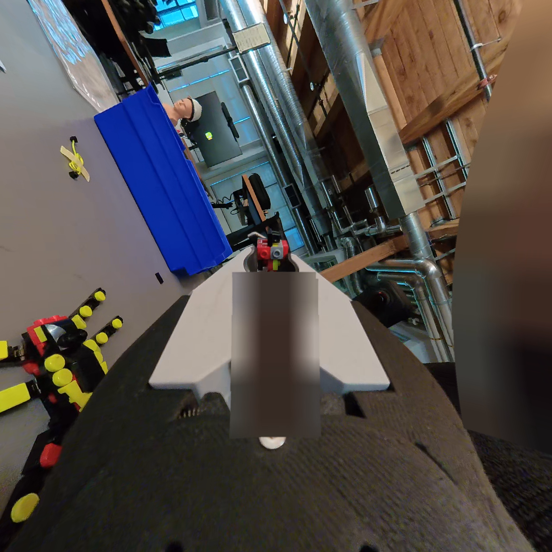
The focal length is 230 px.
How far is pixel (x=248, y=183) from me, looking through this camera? 1.7 m
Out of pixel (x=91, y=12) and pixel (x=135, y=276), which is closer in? pixel (x=135, y=276)
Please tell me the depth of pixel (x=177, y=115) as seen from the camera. 2.3 m
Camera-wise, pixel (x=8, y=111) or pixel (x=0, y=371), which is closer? pixel (x=0, y=371)
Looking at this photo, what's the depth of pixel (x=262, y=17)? 4.0 m
